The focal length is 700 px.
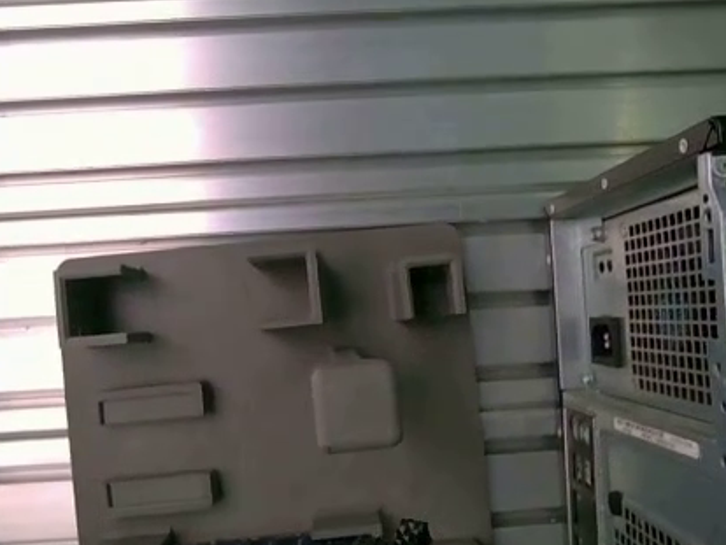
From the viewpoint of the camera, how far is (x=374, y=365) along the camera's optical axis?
233 millimetres

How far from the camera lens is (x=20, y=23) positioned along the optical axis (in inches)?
14.95

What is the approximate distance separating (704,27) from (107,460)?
1.334 ft

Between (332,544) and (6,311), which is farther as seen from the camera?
(6,311)

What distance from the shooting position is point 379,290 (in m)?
0.37

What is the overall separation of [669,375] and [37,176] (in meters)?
0.33

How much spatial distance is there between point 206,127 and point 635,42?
24.5 centimetres

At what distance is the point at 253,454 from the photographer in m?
0.36

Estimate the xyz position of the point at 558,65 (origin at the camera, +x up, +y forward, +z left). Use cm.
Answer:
(11.5, 39.2, -10.9)

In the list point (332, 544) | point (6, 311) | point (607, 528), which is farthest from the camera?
point (6, 311)

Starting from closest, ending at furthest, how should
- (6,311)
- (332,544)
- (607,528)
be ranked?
(607,528) → (332,544) → (6,311)

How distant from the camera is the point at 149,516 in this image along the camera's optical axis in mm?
357

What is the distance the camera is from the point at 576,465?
35.7 centimetres

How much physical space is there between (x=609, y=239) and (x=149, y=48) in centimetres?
26.3

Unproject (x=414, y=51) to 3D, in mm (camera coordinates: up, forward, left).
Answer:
(122, 389, -29)

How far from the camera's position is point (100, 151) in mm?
377

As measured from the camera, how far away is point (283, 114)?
383 mm

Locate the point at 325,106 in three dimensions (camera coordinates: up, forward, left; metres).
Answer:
(0.091, 0.384, 0.021)

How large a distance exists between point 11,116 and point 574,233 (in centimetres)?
31.2

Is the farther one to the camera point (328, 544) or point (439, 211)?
point (439, 211)

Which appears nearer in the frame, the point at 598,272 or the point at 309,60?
the point at 598,272

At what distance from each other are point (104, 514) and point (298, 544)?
10.2cm

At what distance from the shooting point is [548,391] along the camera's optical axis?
1.245ft
